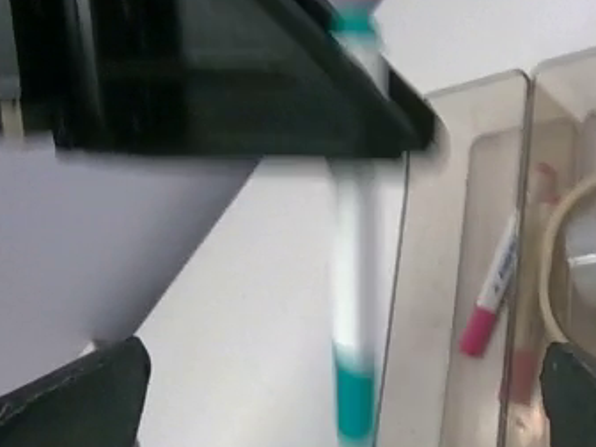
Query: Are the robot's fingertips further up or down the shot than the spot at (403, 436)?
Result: up
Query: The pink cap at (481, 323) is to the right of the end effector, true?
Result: yes
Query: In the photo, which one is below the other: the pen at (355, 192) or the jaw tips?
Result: the jaw tips
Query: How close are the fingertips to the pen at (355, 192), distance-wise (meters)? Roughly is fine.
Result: 0.04
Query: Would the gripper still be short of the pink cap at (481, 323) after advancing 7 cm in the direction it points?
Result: yes
